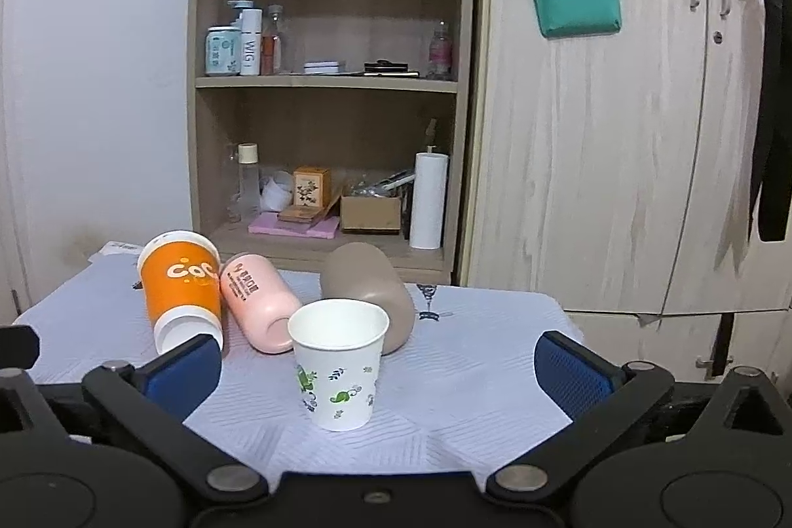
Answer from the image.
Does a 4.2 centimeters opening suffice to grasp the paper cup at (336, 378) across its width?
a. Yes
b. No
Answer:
b.
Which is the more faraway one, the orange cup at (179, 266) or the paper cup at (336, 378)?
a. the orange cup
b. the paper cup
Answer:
a.
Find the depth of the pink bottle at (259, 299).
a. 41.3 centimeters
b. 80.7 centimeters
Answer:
a.
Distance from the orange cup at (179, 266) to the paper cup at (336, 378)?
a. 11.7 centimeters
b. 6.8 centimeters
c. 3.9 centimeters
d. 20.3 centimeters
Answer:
d.
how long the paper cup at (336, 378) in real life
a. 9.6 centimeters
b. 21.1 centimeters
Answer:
a.
